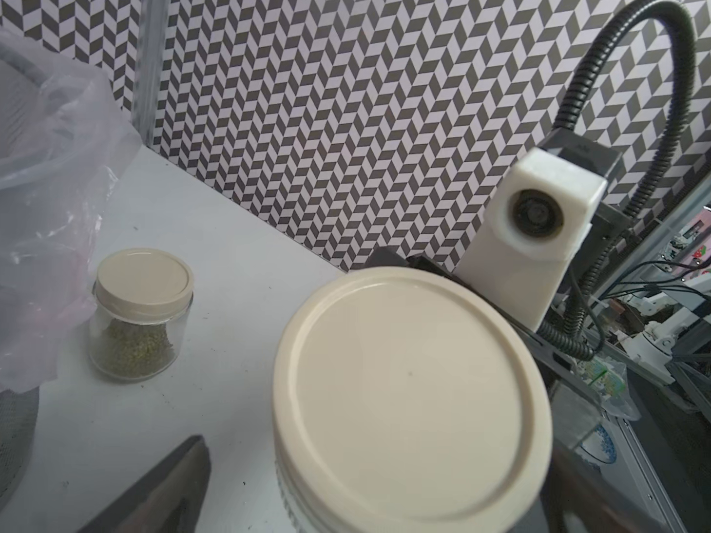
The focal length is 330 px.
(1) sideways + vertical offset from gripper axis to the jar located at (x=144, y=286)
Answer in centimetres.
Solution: Left: 18.9 centimetres, then down: 7.1 centimetres.
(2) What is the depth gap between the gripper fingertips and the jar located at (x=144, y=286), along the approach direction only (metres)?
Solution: 0.195 metres.
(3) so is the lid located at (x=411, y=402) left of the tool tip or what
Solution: No.
